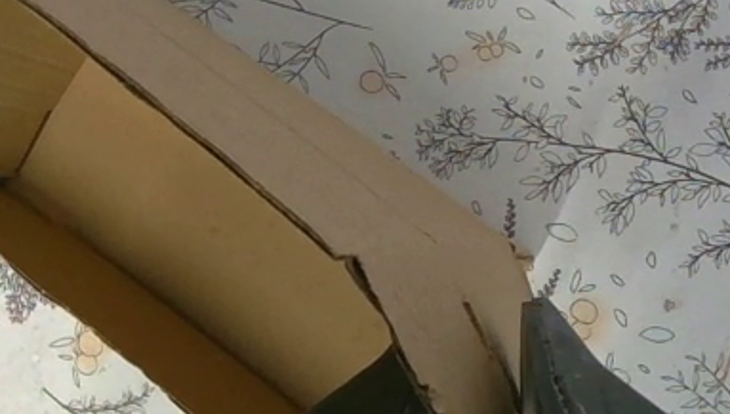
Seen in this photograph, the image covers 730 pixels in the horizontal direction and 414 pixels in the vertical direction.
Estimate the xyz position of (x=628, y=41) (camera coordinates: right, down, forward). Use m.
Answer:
(0.087, -0.055, 0.263)

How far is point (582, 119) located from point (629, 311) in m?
0.07

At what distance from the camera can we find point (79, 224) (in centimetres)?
31.7

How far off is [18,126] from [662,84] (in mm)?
224

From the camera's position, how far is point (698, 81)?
0.26 meters

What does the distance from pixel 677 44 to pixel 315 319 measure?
153 mm

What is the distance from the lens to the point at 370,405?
93 millimetres

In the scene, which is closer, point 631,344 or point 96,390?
point 631,344

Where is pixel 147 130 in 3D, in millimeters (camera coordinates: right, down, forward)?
(-76, -27, 308)

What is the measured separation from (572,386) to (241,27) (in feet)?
0.77

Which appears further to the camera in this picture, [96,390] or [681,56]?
[96,390]

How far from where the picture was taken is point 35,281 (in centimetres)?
28.4

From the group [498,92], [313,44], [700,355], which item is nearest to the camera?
[700,355]

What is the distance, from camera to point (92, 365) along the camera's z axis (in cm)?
31.5

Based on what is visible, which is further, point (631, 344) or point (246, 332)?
point (246, 332)

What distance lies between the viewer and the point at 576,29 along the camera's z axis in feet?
0.88

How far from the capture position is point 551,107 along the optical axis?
10.61 inches

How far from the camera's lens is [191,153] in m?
0.30

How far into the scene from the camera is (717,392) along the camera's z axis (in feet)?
0.82

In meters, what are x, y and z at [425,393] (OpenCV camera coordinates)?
(0.008, 0.022, 0.099)

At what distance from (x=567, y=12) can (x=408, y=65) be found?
2.23 inches

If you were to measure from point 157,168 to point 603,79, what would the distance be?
159mm

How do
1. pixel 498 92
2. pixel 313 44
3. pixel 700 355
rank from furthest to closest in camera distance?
pixel 313 44, pixel 498 92, pixel 700 355
